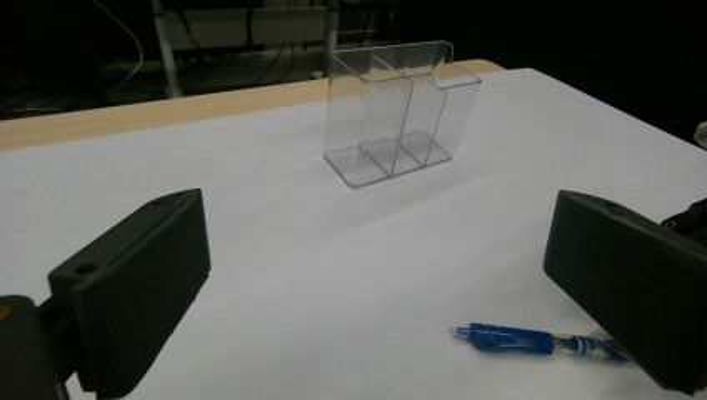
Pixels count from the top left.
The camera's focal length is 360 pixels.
The organizer measures 13.4 centimetres across.
Looking through the camera, the pen is about 22.4 centimetres away.
Looking through the camera, the organizer is about 29.5 centimetres away.
